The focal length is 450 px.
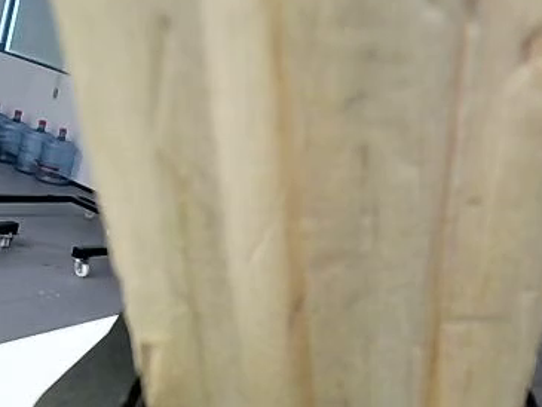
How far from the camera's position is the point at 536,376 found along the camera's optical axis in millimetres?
54

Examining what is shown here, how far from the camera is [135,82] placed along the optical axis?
0.045 m

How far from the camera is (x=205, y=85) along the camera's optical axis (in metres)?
0.044

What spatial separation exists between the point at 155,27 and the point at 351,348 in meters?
0.038

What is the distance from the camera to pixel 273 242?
47 millimetres

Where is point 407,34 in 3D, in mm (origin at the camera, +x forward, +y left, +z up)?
(39, -12, 15)

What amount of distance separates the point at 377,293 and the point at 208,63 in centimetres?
2.9

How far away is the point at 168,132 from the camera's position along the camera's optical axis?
46mm

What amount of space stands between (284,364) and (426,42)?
0.125 feet

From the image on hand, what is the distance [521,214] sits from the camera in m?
0.043

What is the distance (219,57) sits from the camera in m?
0.043

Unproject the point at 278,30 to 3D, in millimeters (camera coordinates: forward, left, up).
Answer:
(41, -1, 15)

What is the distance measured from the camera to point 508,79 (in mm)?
39

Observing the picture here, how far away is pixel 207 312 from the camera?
5.3 cm

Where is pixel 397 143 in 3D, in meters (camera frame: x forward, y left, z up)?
(0.042, -0.012, 0.006)

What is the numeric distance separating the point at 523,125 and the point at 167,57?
34 millimetres

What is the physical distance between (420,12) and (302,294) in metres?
0.030
